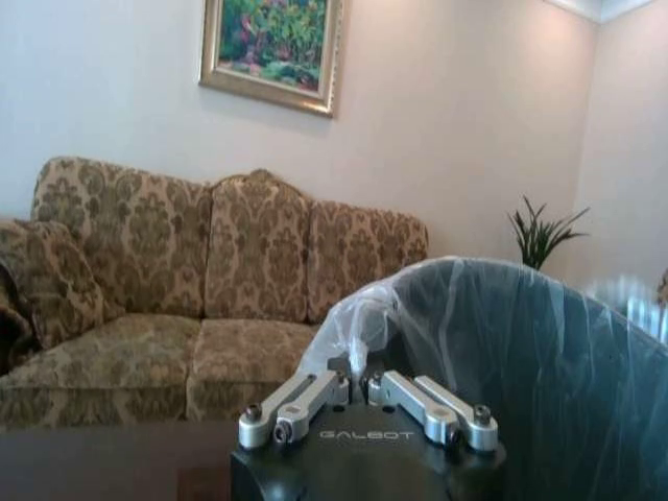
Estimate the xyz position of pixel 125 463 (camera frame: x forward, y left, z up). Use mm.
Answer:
(671, 423, -316)

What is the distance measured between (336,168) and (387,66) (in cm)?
63.0

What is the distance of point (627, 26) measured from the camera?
8.612ft

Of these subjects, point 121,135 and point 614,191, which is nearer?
point 121,135

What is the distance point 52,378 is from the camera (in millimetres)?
1036

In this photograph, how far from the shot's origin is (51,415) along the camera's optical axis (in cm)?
101.9

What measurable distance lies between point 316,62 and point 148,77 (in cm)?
95.9

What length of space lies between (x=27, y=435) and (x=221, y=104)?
5.281 feet

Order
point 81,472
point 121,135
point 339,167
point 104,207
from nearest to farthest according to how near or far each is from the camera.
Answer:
1. point 81,472
2. point 104,207
3. point 121,135
4. point 339,167

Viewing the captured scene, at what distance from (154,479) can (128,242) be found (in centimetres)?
120.2

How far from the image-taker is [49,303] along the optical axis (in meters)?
1.166

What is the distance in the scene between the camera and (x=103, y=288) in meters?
1.512

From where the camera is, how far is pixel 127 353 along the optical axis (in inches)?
46.43

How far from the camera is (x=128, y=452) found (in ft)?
2.301

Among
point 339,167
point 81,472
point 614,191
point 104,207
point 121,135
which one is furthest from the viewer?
point 614,191

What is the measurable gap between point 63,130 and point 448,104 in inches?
92.45

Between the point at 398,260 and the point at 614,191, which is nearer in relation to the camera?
the point at 398,260

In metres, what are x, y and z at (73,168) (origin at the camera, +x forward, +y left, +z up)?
(1.554, 1.217, 0.289)

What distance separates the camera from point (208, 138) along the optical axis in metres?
1.977

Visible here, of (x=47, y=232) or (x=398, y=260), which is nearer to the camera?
(x=47, y=232)

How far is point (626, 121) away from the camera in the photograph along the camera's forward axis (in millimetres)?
2597

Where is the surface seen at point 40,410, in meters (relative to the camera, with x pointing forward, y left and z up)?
(1.012, 0.893, -0.356)

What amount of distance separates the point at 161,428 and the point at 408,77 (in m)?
2.155
